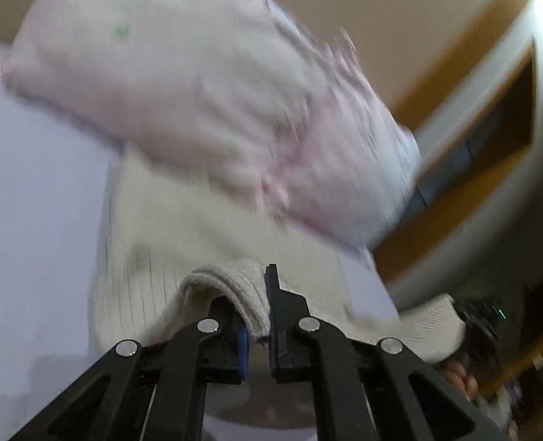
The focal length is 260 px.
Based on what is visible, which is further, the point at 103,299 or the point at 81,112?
the point at 81,112

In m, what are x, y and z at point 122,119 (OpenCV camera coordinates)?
(-0.215, -0.146, 0.321)

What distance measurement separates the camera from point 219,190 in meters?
0.450

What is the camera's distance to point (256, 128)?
0.429 metres

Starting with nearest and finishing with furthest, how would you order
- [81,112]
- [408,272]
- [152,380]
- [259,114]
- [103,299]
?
[152,380]
[103,299]
[81,112]
[259,114]
[408,272]

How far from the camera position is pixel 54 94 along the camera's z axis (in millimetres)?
251

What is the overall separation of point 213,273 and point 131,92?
13.02 inches

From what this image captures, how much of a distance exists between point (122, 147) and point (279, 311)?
37.0cm

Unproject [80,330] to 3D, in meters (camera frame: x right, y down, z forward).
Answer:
(-0.157, 0.096, 0.165)

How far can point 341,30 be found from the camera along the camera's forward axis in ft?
1.707

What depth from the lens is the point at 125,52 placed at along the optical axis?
26.0cm

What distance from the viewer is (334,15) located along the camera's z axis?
490 mm

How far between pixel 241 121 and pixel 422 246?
166.7 cm

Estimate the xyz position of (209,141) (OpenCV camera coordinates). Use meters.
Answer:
(-0.098, -0.126, 0.401)

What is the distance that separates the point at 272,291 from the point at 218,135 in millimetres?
353

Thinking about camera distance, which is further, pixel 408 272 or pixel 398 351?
pixel 408 272

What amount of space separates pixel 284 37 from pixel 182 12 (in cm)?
18.2

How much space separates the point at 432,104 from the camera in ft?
2.297

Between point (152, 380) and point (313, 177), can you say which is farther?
point (313, 177)

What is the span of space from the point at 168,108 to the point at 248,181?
193 millimetres

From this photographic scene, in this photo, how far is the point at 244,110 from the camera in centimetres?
39.9

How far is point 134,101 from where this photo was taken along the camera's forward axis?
1.021 feet

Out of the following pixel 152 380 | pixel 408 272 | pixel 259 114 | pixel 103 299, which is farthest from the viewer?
pixel 408 272
